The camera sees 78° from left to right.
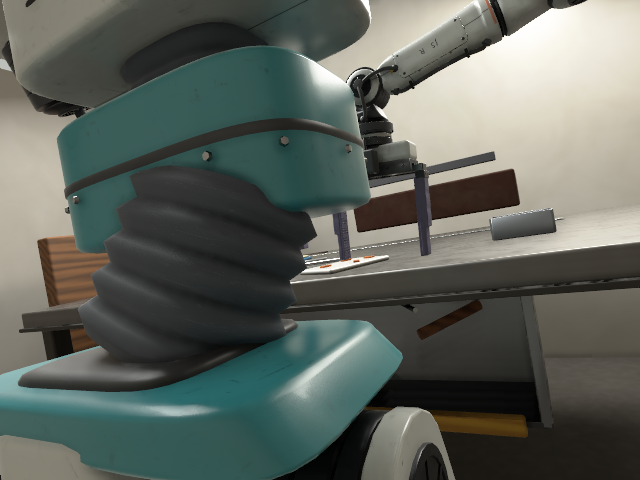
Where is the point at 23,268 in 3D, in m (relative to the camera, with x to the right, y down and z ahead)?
(-1.591, 0.153, 2.108)

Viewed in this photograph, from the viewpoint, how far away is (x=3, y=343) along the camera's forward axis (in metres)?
1.98

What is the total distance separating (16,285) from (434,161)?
242.1cm

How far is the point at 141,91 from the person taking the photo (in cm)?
29.5

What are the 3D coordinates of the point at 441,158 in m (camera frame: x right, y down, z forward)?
(0.730, -0.490, 2.361)

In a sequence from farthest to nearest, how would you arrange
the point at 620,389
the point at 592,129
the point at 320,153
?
1. the point at 592,129
2. the point at 620,389
3. the point at 320,153

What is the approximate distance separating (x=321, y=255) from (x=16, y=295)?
64.03 inches

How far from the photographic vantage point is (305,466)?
0.22 metres

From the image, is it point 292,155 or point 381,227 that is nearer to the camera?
point 292,155

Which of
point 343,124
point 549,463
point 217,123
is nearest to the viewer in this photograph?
point 217,123

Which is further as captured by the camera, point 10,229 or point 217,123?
point 10,229

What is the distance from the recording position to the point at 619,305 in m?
2.02

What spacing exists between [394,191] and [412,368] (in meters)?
1.56

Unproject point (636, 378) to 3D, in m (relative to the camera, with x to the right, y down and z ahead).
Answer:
(1.447, 0.633, 1.796)

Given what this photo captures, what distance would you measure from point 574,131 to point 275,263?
230.3cm

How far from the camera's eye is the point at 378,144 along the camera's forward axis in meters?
0.61

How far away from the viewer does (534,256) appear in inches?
26.73

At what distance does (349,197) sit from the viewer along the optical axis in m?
0.33

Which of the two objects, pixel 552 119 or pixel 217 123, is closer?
pixel 217 123

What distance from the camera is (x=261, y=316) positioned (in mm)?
283

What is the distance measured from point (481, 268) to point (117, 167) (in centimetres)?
62.1

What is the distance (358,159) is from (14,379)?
32.5 cm

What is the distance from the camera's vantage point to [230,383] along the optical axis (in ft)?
0.67
